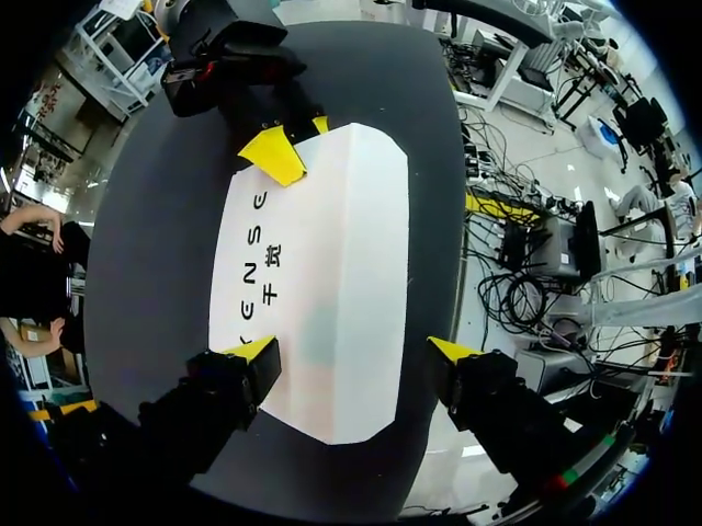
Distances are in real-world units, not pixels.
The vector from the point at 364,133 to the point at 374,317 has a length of 110 millimeters.
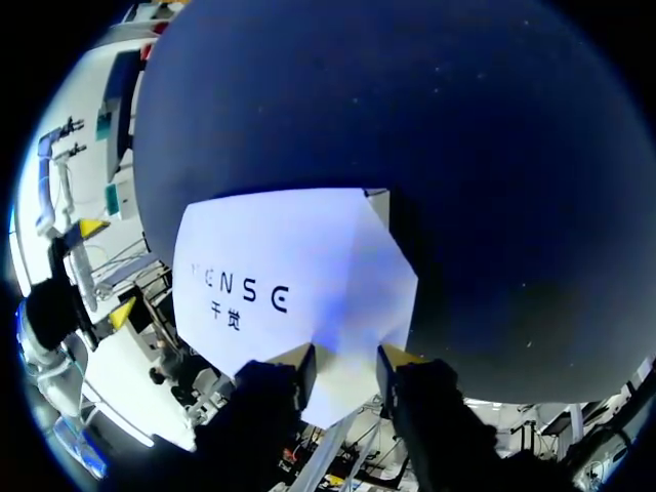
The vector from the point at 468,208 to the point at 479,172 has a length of 24 millimeters.
